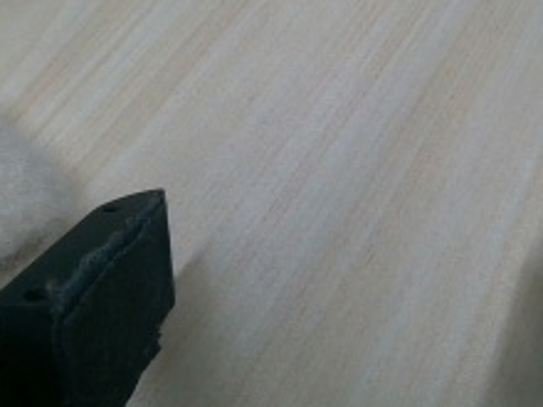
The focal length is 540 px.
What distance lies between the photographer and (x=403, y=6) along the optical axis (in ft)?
0.44

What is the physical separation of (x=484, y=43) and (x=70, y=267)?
10.9cm

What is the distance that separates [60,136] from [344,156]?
2.53 inches

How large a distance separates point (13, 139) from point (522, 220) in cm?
11.4

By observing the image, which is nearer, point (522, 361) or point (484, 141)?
point (522, 361)

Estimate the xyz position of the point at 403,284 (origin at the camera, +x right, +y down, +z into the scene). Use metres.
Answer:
(0.026, 0.016, 0.104)

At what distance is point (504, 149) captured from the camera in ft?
0.38

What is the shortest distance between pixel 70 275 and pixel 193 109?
0.07 meters

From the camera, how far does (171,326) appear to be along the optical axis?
10.6 centimetres

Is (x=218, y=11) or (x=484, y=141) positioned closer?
(x=484, y=141)

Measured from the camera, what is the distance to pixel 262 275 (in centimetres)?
10.8

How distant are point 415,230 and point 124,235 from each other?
0.06m

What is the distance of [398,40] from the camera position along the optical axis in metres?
0.13

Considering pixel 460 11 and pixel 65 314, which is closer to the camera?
pixel 65 314

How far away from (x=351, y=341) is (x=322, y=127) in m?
0.05

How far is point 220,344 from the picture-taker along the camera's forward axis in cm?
10.3

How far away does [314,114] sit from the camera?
123 mm

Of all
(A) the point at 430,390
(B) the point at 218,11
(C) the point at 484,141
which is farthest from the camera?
(B) the point at 218,11

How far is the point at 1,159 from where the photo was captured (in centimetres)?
12.6

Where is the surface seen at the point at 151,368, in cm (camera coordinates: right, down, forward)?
(-2.2, 3.0, 10.3)

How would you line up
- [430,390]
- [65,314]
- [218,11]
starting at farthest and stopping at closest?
[218,11]
[430,390]
[65,314]

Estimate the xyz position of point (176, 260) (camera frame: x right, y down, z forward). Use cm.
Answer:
(-1.9, 1.1, 11.2)

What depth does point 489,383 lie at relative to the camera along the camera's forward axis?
0.10m
